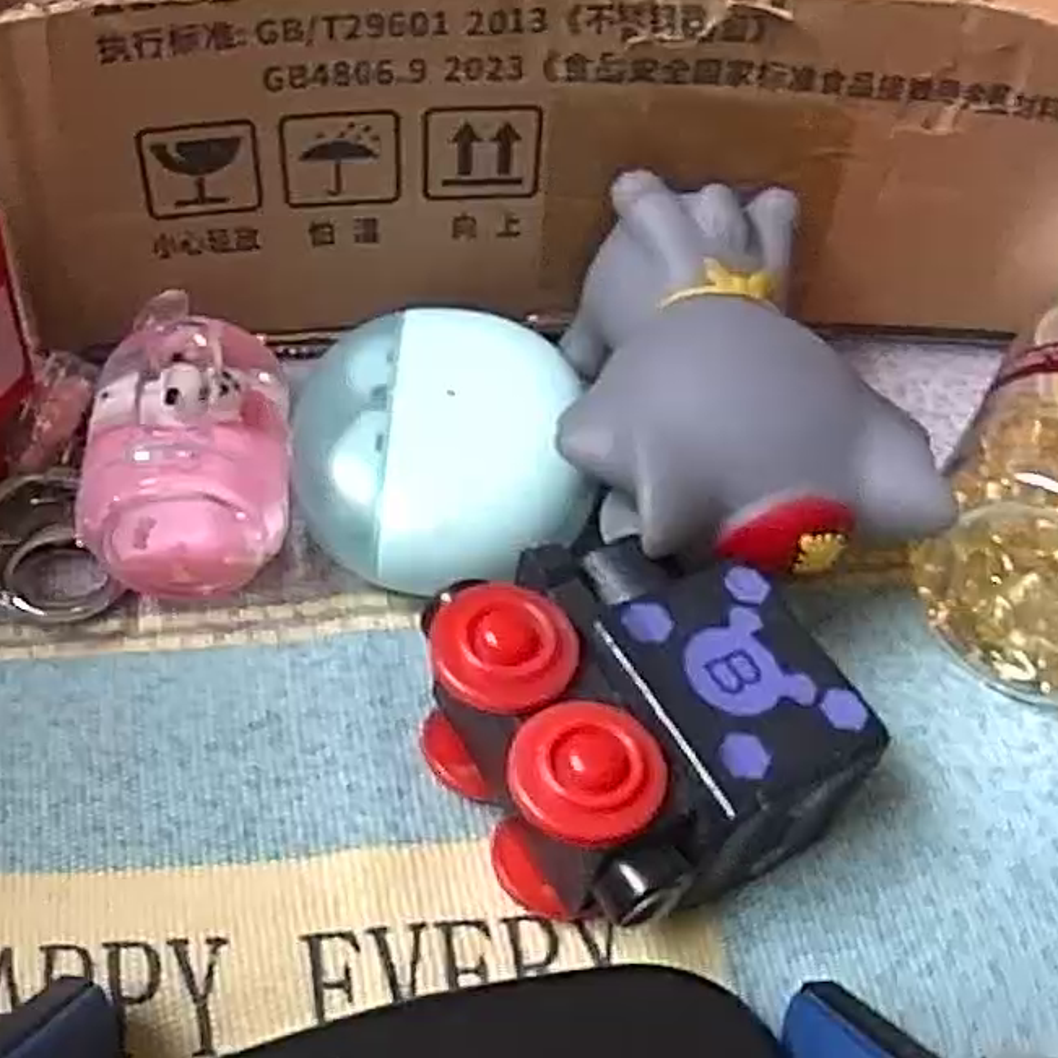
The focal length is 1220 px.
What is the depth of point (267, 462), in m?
0.18
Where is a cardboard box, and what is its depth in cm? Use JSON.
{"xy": [953, 155], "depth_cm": 19.3}
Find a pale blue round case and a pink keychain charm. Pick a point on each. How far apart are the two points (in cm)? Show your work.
Pale blue round case: pixel (433, 447), depth ~ 18.4 cm
Pink keychain charm: pixel (181, 463), depth ~ 17.7 cm
Difference in the image plane ~ 3.8 cm
Depth difference = 18.4 - 17.7 = 0.7 cm
Total distance = sqrt(difference in the image plane**2 + depth difference**2) = sqrt(3.8**2 + 0.7**2) = 3.9 cm
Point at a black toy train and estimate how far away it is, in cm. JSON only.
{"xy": [660, 724], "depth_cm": 15.3}
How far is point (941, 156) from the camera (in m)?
0.19
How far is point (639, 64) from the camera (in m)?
0.18
